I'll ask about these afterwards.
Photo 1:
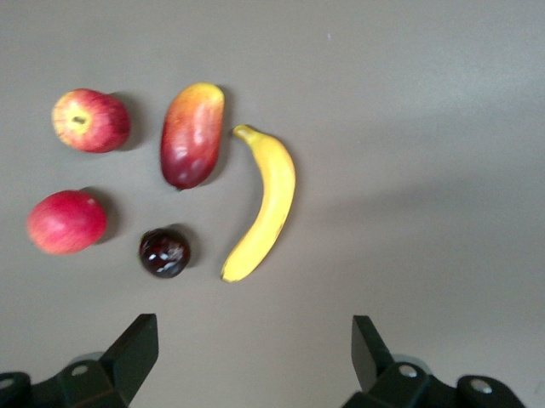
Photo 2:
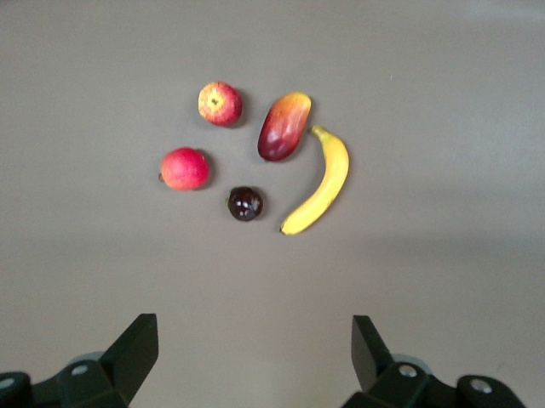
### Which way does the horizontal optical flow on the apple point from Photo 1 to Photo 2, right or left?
right

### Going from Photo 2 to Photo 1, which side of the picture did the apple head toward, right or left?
left

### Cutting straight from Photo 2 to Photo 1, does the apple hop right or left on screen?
left

